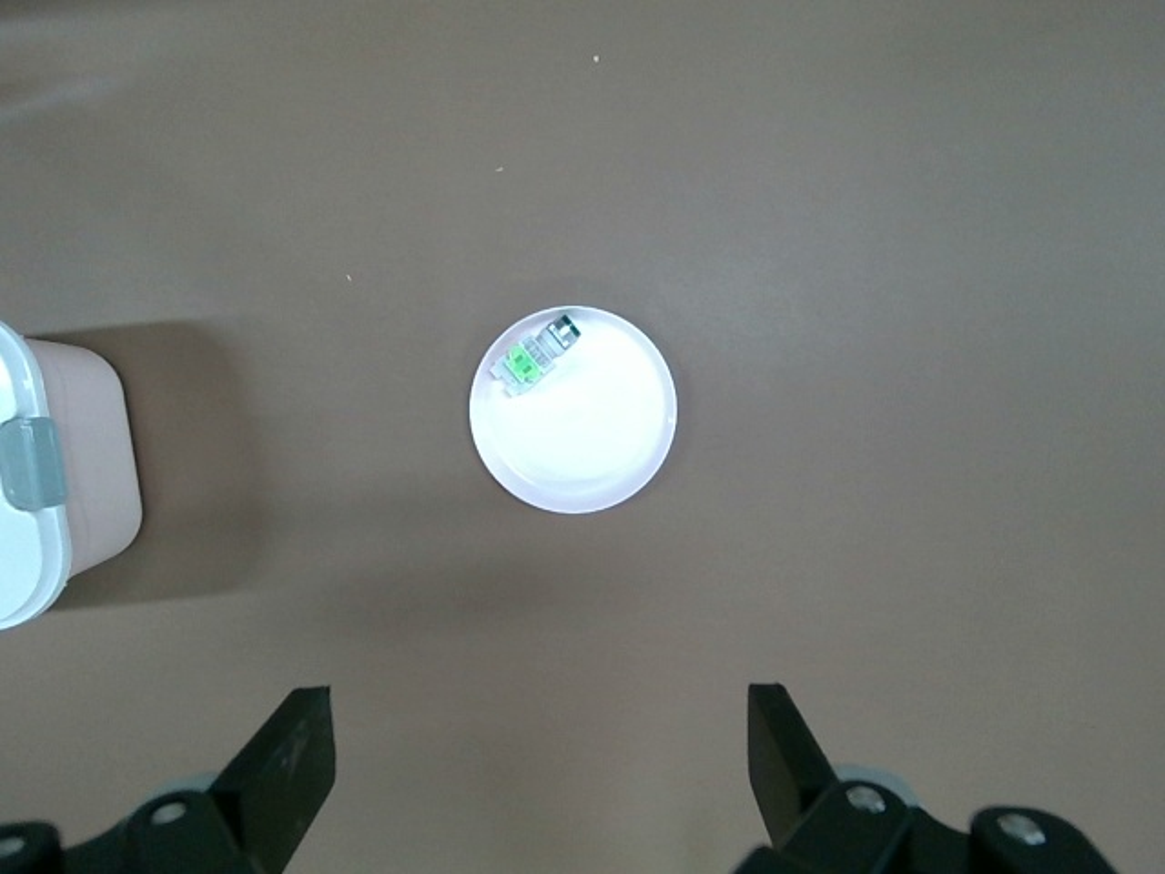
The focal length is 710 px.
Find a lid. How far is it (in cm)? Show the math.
Pixel: (33, 528)
Edges: (35, 359), (35, 614)
Size in the image = 614 − 359 = 255 px
Real size ≈ 18.8 cm
Depth = focal length × real size ÷ size in the image = 710 × 18.8 ÷ 255 = 52.3 cm
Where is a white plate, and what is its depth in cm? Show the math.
Pixel: (576, 445)
Edges: (470, 409), (676, 409)
Size in the image = 676 − 470 = 206 px
Real size ≈ 18.6 cm
Depth = focal length × real size ÷ size in the image = 710 × 18.6 ÷ 206 = 64.1 cm
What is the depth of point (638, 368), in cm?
63.9
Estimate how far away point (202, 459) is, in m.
0.657
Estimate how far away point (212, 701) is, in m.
0.677
